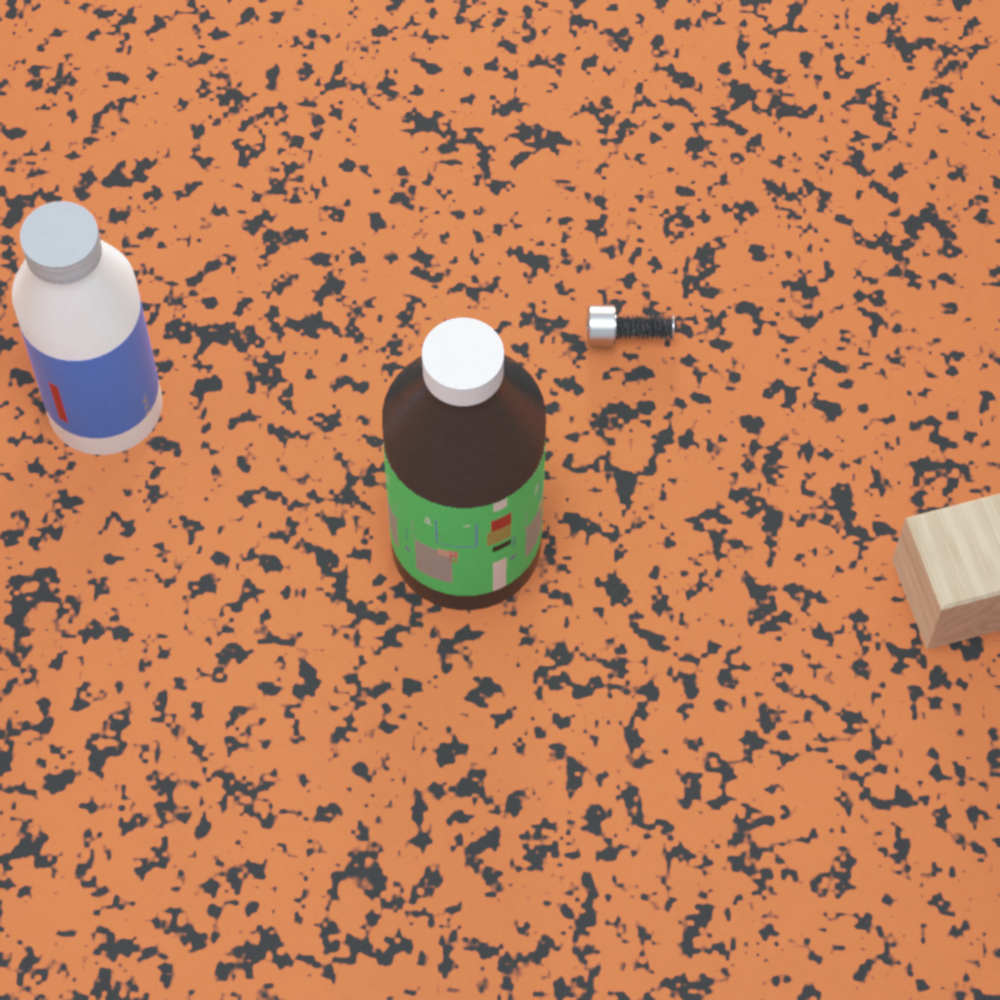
Could you work out the distance between the bolt at (618,327) and the bottle at (85,332)? [cm] Answer: 23.9
how far away is the bottle at (85,332) from the camera in this shot
[cm] Answer: 104.8
Guess how far the spot at (518,826) is from the lens. [cm] Answer: 106.1
The bolt at (618,327) — depth? [cm] Answer: 115.0
Need depth of the spot at (742,722) from the camera. [cm] Answer: 108.1
Checking: how far is the spot at (518,826) from the spot at (482,479)? [cm] Answer: 15.1
At what distance from the camera does the spot at (415,592) appear? [cm] Answer: 110.6
Could you estimate how far the spot at (587,547) is from the camera? [cm] Answer: 111.6
